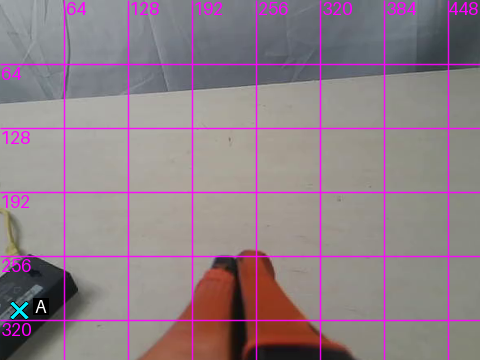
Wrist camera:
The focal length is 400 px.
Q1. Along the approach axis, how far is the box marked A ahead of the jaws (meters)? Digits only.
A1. 0.160

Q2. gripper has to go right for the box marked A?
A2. No

